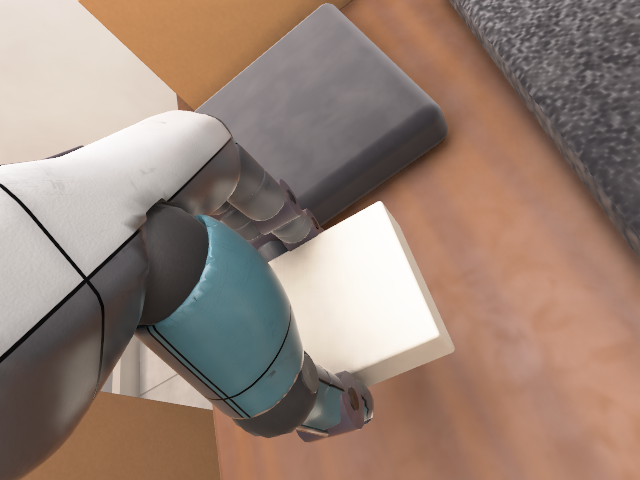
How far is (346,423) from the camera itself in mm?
151

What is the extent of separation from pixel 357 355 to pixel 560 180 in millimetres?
252

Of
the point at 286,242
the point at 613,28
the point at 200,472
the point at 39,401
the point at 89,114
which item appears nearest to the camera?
the point at 39,401

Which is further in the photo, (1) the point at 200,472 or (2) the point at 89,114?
(2) the point at 89,114

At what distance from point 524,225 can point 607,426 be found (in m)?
0.15

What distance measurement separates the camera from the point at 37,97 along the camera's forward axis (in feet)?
4.50

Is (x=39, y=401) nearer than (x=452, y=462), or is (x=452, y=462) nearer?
(x=39, y=401)

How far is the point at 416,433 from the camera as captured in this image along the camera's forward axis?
0.973 ft

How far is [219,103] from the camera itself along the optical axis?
22.01 inches

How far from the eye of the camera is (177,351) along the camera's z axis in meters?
0.10

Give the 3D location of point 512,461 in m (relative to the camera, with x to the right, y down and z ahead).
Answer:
(0.125, 0.144, 0.261)

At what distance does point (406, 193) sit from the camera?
1.301 ft

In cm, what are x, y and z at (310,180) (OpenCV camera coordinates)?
(-0.9, -5.9, 39.9)

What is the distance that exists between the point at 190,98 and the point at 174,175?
1.975ft

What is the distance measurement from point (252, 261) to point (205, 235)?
0.045 feet

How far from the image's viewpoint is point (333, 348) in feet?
0.62

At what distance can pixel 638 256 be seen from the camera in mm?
267

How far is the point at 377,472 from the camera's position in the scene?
11.73 inches

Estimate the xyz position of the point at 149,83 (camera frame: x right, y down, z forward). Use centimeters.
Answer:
(-61.4, -56.3, 144.3)

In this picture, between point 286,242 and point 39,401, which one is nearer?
point 39,401

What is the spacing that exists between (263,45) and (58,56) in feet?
3.50

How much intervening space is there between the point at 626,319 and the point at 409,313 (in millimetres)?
186

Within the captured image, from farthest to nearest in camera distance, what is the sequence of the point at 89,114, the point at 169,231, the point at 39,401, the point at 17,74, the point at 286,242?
the point at 89,114
the point at 17,74
the point at 286,242
the point at 169,231
the point at 39,401
